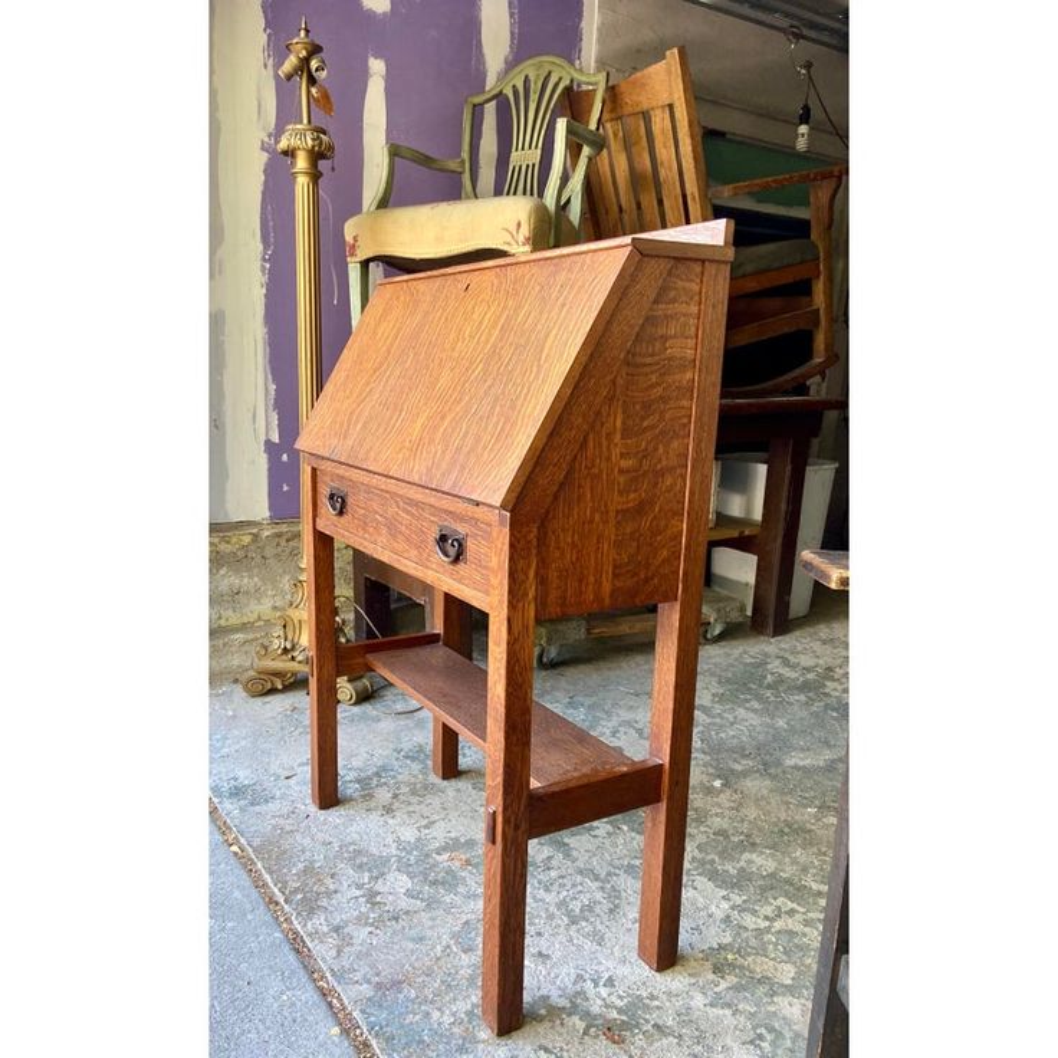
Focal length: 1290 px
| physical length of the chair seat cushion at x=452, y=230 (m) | 0.5 |
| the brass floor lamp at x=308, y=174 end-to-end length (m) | 1.5 |
